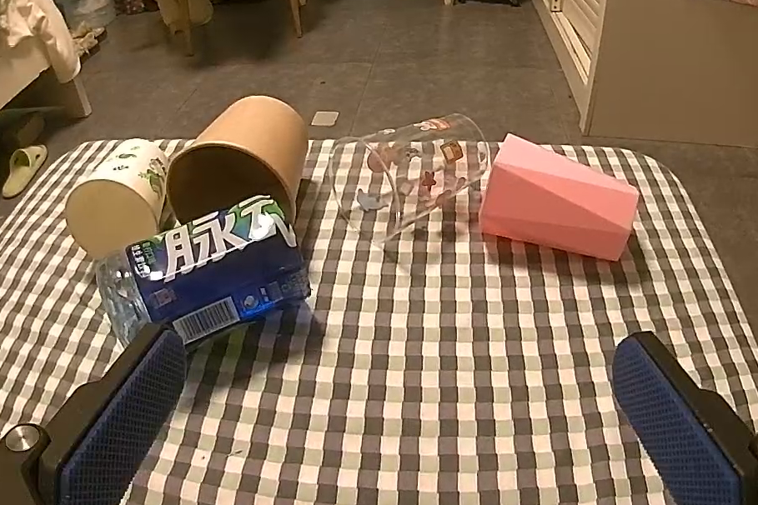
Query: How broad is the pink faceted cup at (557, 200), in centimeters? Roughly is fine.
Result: 6 cm, roughly.
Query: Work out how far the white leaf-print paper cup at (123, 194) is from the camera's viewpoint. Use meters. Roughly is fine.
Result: 0.30 m.
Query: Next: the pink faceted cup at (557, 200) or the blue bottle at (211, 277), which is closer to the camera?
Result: The blue bottle is nearer.
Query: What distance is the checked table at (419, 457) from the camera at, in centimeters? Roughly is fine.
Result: It's roughly 23 cm from the lens.
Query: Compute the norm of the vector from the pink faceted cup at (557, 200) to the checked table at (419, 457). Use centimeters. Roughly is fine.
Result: Estimated: 17 cm.
